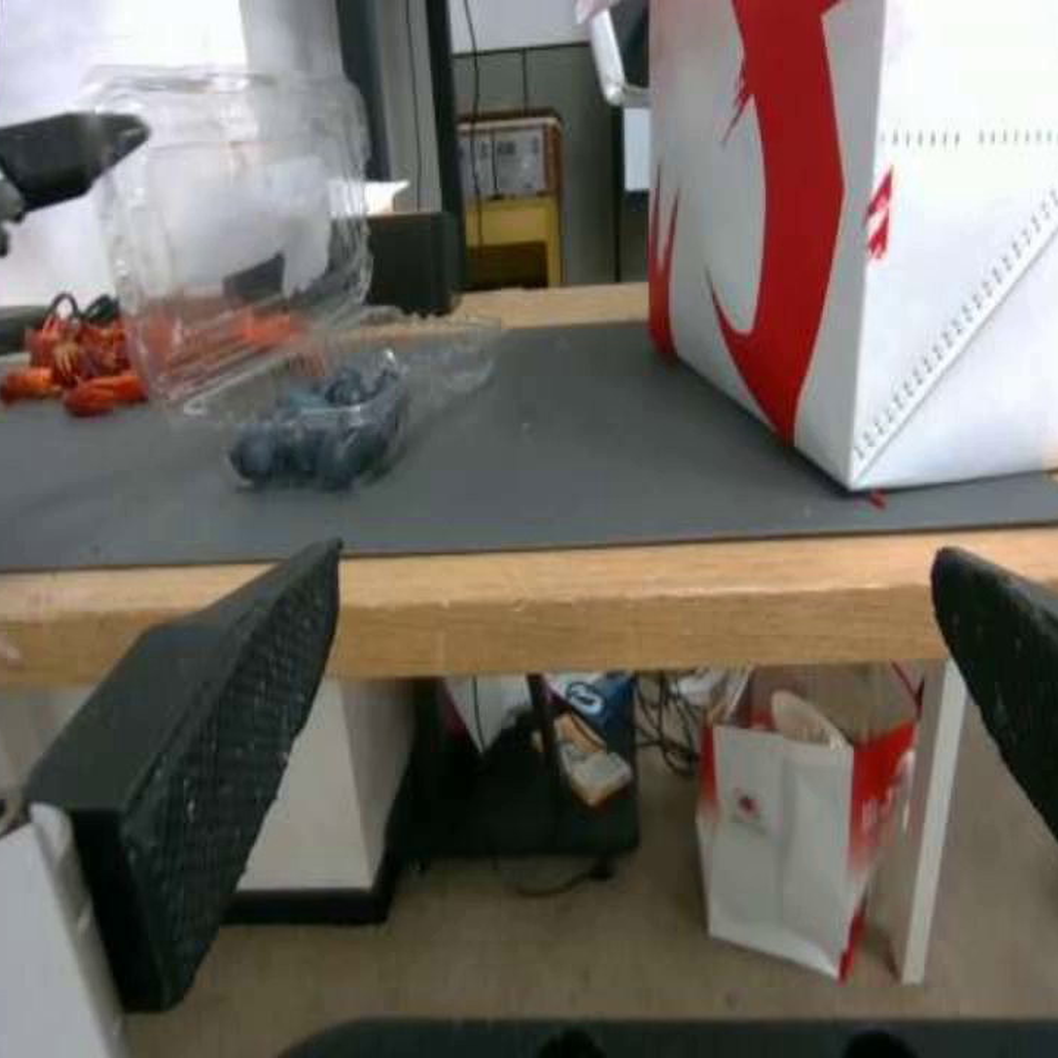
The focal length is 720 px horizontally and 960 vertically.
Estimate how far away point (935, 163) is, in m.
0.246
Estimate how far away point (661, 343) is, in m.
0.514
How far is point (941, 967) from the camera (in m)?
1.049
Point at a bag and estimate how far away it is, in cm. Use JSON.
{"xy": [808, 747], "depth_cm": 96.9}
